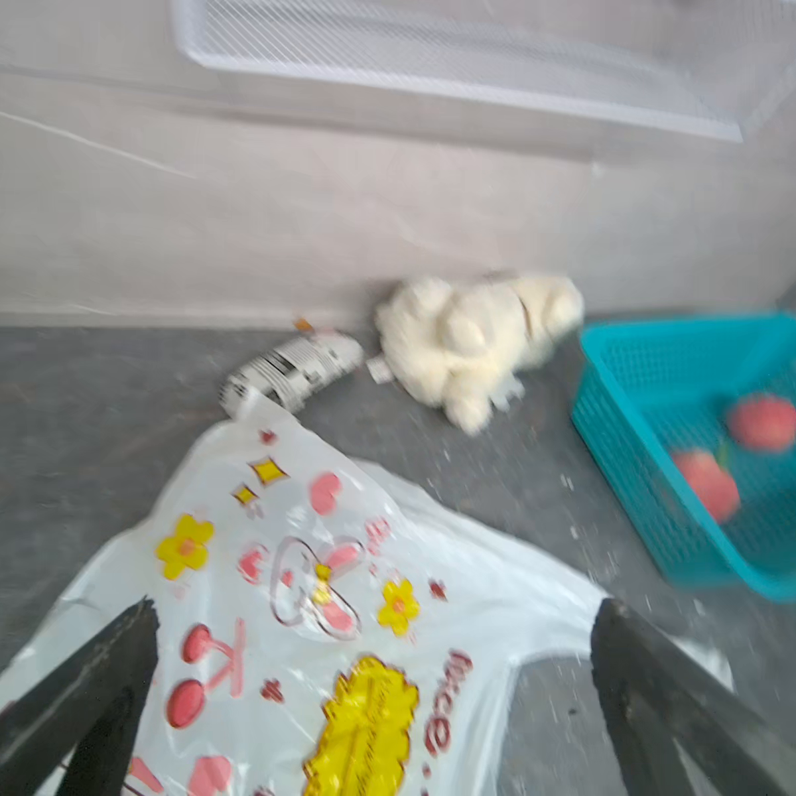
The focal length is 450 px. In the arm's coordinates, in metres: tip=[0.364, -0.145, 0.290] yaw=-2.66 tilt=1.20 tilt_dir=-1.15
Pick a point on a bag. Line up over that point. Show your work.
Bag: at (324, 620)
Where the gripper would land: (309, 745)
Error right in the image ≈ 0.003 m
Error up in the image ≈ 0.064 m
Image right, in the arm's axes = (cos(yaw), sin(yaw)) = (cos(-2.66), sin(-2.66)) = (-0.886, -0.463)
Image up, in the arm's axes = (-sin(yaw), cos(yaw)) = (0.463, -0.886)
Move = error right × image right + error up × image up = 0.003 × (-0.886, -0.463) + 0.064 × (0.463, -0.886) = (0.027, -0.058) m
Goal = tip + move = (0.364, -0.145) + (0.027, -0.058) = (0.391, -0.203) m
Length of the move = √(0.027² + (-0.058)²) = 0.064 m
Lined up before moving (within 0.02 m)? 0.064 ≥ 0.02, so no
